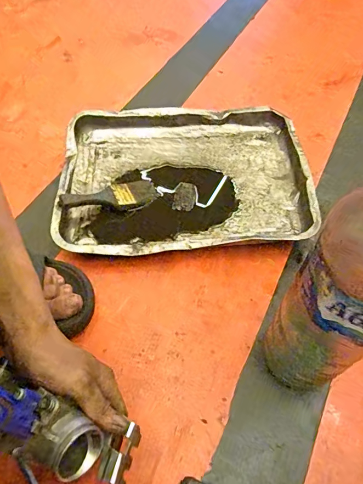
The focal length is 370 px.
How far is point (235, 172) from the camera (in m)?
0.586
